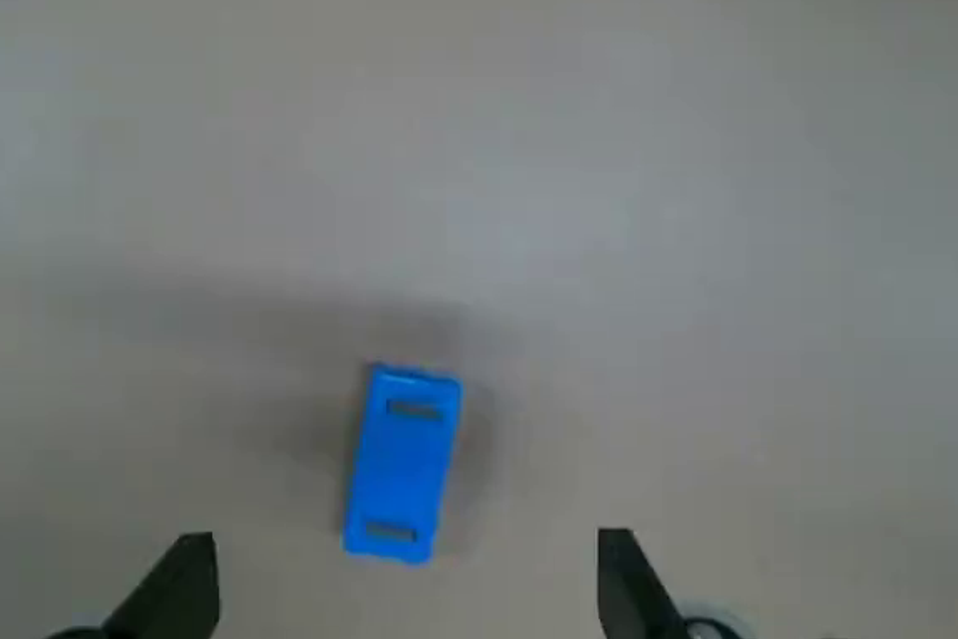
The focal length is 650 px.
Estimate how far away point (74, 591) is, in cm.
40.4
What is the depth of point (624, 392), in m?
0.400
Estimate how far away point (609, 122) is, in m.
0.389
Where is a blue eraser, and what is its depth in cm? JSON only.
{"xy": [410, 405], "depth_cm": 37.0}
